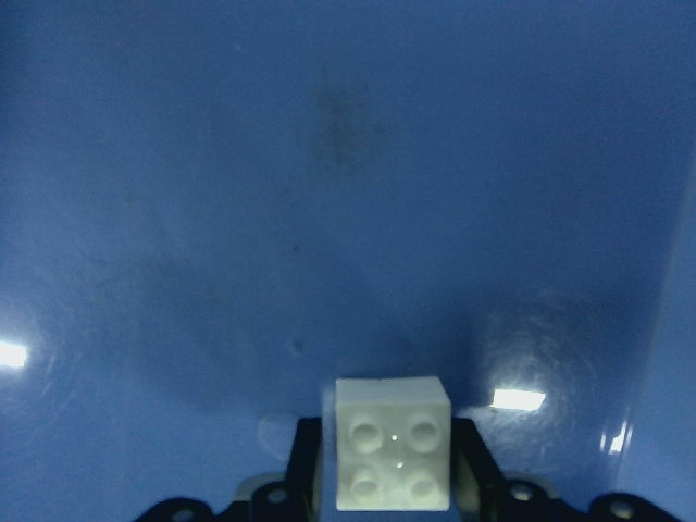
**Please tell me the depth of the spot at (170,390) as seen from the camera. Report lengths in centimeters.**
16.2 cm

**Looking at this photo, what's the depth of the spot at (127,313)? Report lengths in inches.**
6.3 in

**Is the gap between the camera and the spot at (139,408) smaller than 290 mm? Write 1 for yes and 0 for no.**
1

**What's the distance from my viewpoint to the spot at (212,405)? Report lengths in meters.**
0.163 m

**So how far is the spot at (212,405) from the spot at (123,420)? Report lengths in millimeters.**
30 mm

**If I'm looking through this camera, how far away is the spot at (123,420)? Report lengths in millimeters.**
164 mm

